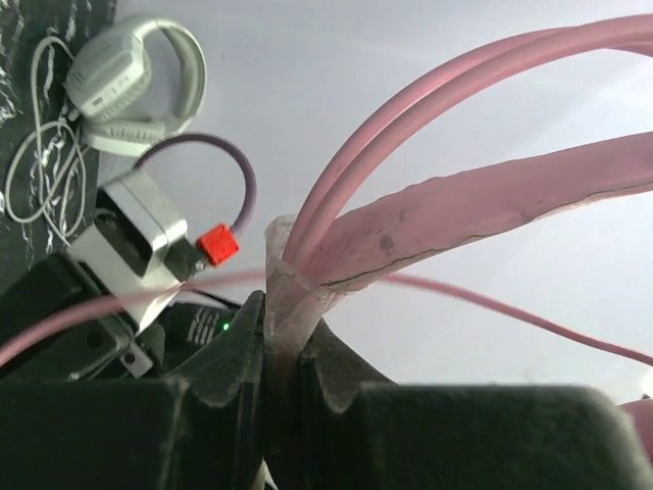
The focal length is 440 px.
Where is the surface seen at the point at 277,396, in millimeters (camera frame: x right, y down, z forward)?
(-11, 32, 93)

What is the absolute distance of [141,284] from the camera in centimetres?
21.3

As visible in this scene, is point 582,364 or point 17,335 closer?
point 17,335

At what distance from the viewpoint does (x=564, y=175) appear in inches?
4.20

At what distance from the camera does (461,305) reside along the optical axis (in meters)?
0.751

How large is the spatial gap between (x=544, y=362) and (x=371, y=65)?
0.570 metres

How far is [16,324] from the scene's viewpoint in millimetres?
186

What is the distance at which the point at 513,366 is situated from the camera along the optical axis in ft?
2.538

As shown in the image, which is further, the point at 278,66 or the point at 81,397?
the point at 278,66

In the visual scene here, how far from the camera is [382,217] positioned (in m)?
0.108

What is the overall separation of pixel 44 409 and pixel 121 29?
614 millimetres

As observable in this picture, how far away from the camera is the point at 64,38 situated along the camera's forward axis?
0.509m

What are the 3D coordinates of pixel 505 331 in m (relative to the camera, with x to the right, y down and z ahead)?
(0.298, 0.145, 0.761)

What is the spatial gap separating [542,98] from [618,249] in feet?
0.898

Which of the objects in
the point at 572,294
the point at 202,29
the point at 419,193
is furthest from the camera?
the point at 572,294

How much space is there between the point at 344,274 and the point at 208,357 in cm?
3.6

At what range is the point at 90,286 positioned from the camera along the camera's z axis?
203 mm
